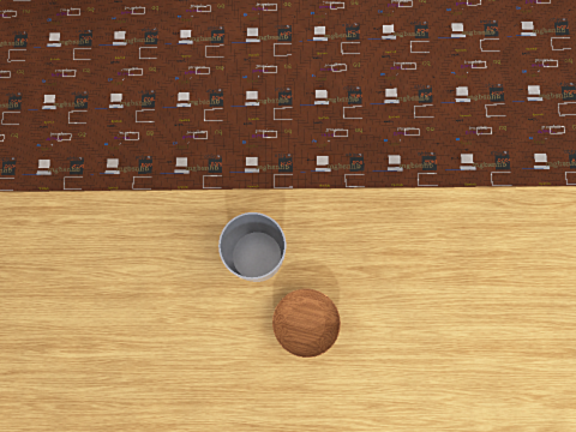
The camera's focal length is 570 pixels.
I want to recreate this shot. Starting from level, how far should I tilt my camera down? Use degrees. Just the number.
78

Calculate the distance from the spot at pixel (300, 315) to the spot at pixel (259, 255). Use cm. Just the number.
10

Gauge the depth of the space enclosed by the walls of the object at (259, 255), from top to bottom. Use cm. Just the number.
10

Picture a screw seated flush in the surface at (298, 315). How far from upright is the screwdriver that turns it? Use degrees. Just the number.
1

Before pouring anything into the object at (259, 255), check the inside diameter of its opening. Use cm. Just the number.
8

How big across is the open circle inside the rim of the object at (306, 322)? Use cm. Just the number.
9

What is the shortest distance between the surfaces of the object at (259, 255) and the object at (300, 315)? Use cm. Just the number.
3

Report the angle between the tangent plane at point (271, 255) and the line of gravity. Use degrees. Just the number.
90

